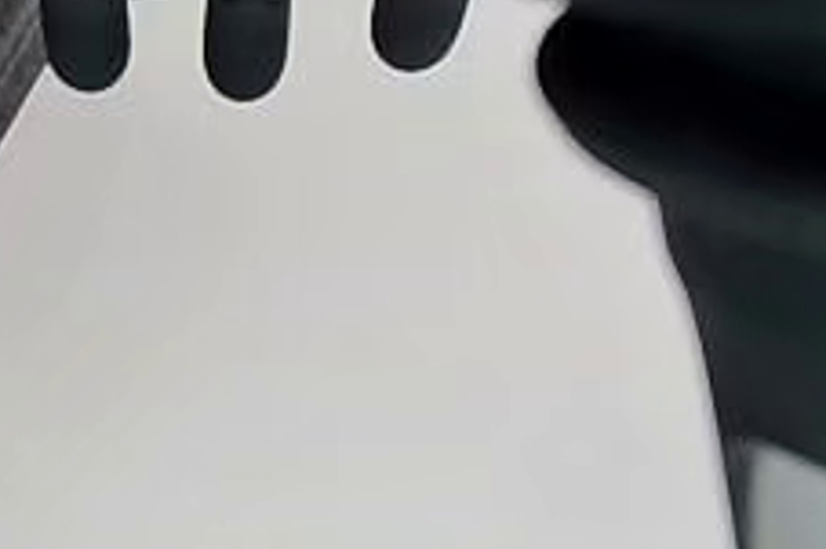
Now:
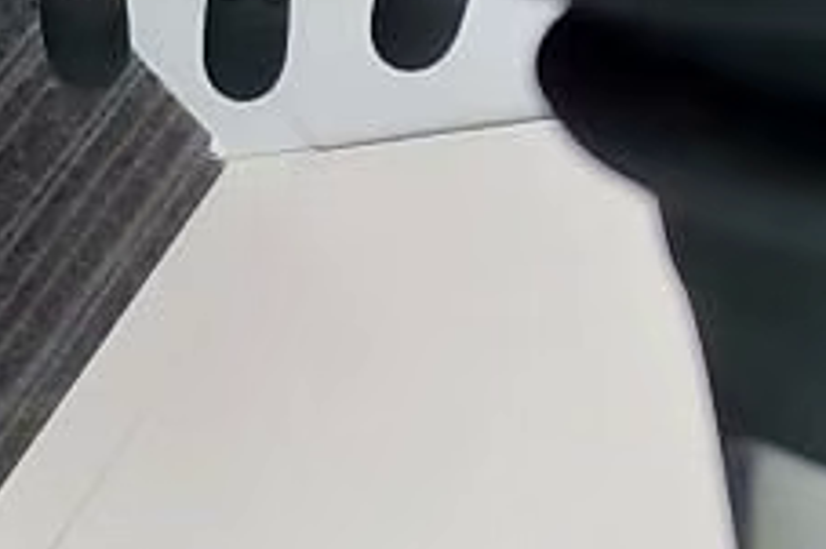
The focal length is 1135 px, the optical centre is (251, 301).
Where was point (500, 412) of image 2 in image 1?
[339, 229]
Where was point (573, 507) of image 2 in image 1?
[407, 309]
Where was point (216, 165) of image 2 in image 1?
hidden
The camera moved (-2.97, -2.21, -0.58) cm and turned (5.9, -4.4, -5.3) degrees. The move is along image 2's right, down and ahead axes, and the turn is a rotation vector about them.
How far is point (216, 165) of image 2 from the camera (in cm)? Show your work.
Same point in image 1: hidden, so can't triangulate
Depth ≈ 80.4 cm
